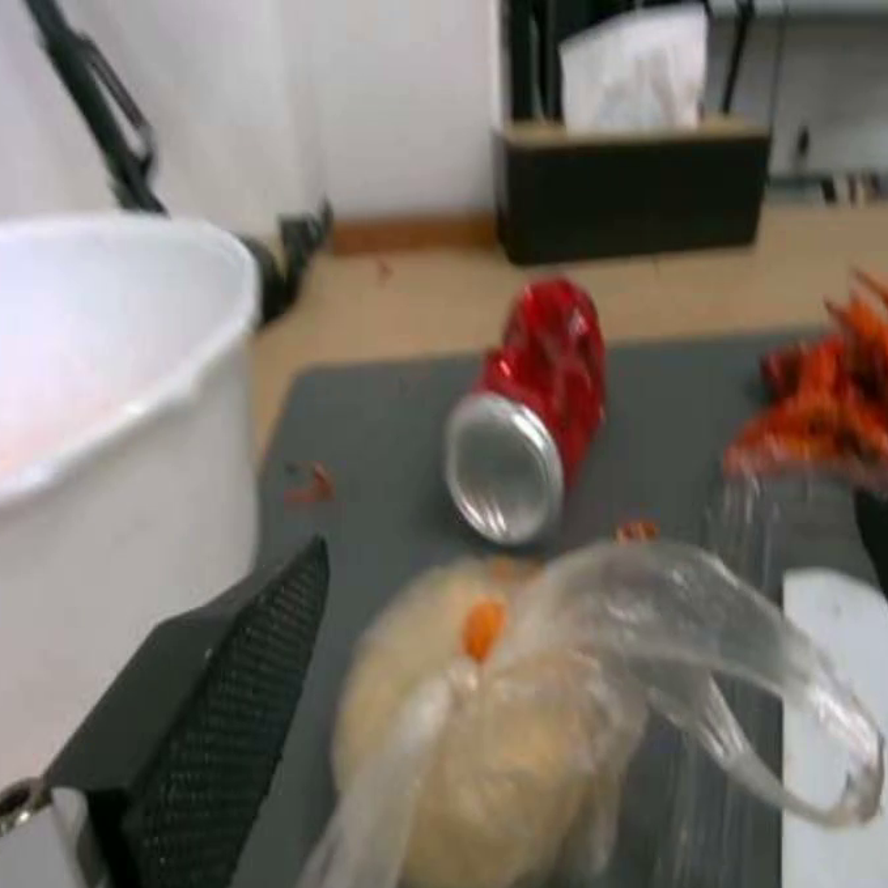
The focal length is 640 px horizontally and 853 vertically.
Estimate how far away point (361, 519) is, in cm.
29.9
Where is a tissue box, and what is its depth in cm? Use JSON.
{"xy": [654, 191], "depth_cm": 53.7}
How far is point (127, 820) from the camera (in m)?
0.07
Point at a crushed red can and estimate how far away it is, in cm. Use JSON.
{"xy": [519, 436], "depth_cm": 25.5}
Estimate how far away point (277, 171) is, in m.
0.59
